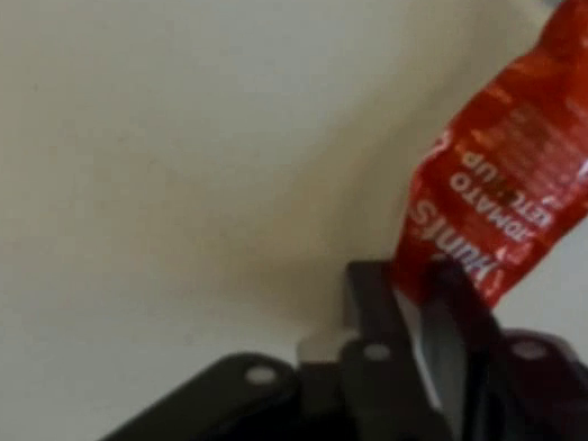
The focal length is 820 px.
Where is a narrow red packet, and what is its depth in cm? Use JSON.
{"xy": [587, 104], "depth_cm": 14.5}
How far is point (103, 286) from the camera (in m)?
0.168
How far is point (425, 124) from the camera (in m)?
0.163
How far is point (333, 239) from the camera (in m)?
0.168
